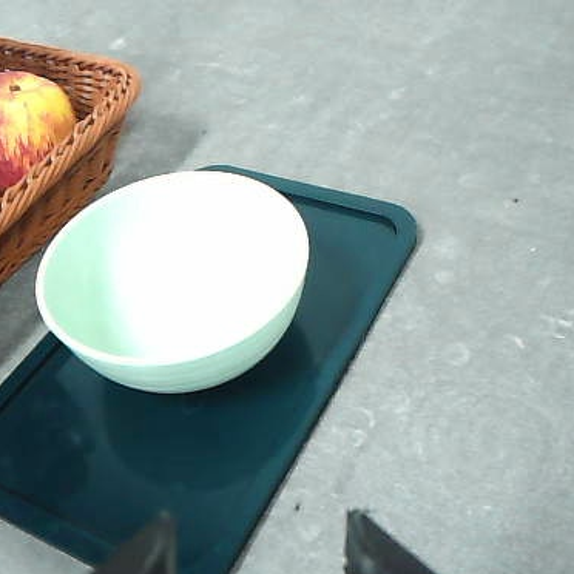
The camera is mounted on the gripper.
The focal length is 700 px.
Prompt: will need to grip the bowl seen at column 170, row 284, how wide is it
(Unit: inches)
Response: About 5.0 inches.

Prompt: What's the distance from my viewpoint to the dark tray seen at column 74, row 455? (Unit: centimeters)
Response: About 34.5 centimeters.

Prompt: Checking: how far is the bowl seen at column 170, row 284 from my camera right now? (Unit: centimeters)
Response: About 39.5 centimeters.

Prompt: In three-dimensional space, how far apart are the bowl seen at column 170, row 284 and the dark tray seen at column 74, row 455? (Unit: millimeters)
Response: About 111 millimeters.

